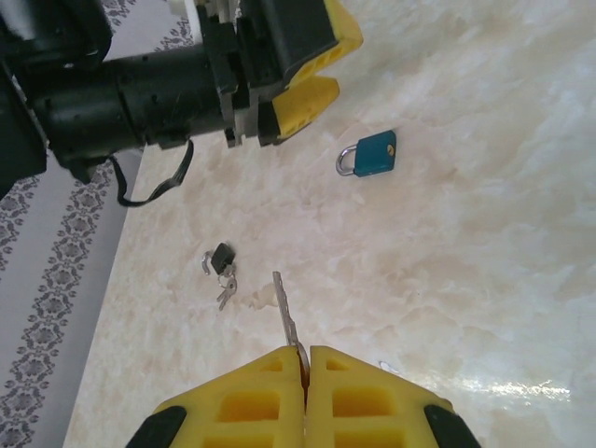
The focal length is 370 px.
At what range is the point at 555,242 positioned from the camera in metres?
0.219

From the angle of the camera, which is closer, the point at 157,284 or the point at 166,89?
the point at 166,89

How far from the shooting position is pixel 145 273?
25.07 inches

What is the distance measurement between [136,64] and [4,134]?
80mm

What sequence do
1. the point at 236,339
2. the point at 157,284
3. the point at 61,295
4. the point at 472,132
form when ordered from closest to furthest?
the point at 472,132
the point at 236,339
the point at 157,284
the point at 61,295

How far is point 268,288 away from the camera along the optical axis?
0.393 m

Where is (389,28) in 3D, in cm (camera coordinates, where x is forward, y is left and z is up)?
(39.0, -9.8, 20.8)

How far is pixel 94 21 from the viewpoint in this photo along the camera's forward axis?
199mm

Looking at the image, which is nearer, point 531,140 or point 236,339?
point 531,140

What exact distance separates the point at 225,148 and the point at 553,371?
1.623 feet

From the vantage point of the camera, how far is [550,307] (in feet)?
0.688

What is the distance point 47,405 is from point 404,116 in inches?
32.52

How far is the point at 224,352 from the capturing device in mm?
411

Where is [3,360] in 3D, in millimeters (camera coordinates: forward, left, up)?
(674, 548, -254)

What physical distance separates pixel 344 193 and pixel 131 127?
0.201 m

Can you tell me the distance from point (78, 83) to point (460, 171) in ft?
0.861

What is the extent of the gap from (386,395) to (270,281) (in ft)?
1.086

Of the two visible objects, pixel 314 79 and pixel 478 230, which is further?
pixel 314 79

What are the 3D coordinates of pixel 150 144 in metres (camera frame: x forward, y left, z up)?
(0.239, 0.096, 0.052)

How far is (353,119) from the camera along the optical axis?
0.384 m

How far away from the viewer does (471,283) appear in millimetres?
246

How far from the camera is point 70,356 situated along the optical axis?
0.747 metres

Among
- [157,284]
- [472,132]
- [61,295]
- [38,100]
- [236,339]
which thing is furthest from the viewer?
[61,295]
